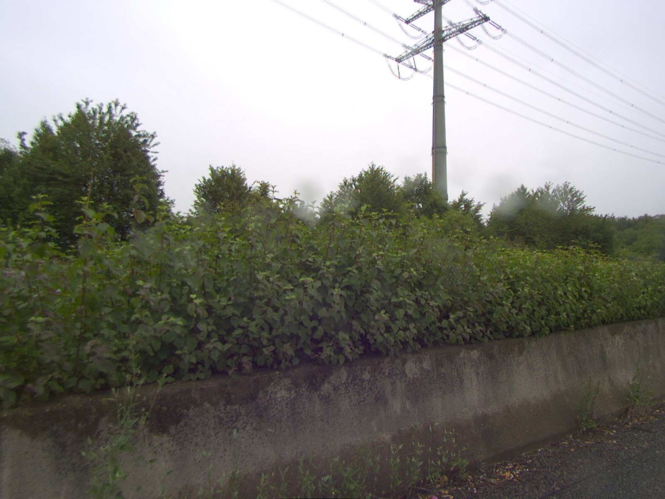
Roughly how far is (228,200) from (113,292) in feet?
91.3

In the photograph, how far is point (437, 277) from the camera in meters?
3.20

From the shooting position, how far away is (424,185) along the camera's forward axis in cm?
4392

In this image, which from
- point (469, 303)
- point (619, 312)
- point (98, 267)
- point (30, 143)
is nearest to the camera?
point (98, 267)

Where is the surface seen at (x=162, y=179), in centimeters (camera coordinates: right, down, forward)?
(-1237, -492, 2954)

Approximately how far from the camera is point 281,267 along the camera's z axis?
296 cm

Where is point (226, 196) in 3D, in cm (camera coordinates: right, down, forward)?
(-832, -397, 3180)

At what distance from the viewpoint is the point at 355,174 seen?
38933 mm

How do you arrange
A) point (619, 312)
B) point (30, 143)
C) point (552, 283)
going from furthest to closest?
point (30, 143) > point (619, 312) > point (552, 283)

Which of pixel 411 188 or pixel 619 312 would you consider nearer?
pixel 619 312

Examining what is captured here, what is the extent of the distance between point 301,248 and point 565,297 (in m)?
2.60

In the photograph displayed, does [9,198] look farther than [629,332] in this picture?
Yes

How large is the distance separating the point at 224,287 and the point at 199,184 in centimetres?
3084

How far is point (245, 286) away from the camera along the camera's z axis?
268 cm

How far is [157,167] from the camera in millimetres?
28901

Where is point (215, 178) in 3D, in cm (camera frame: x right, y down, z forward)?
(-922, -538, 3210)

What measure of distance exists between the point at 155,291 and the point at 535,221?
148ft

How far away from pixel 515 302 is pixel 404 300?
3.61 ft

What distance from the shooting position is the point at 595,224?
45.8m

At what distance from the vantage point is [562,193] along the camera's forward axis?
134 feet

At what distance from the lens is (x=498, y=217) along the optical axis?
173 ft

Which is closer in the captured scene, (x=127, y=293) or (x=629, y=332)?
(x=127, y=293)

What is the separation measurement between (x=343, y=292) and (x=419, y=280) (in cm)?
84
